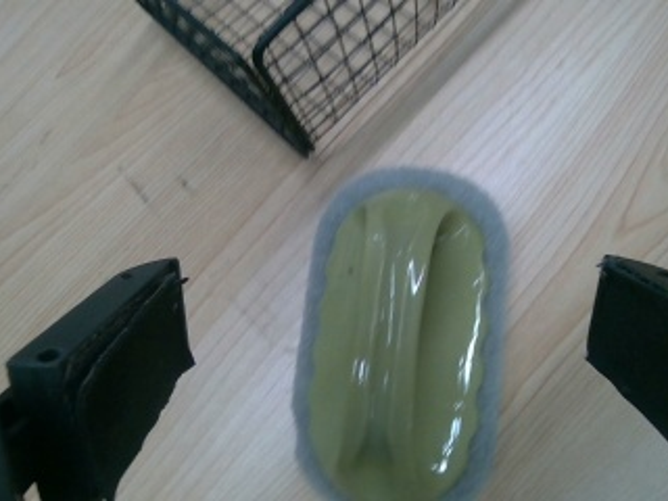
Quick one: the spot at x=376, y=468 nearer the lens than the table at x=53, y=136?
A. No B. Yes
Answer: B
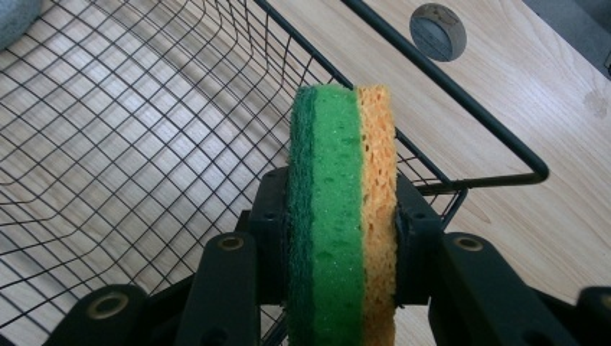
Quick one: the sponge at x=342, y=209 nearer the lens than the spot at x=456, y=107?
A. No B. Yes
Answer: B
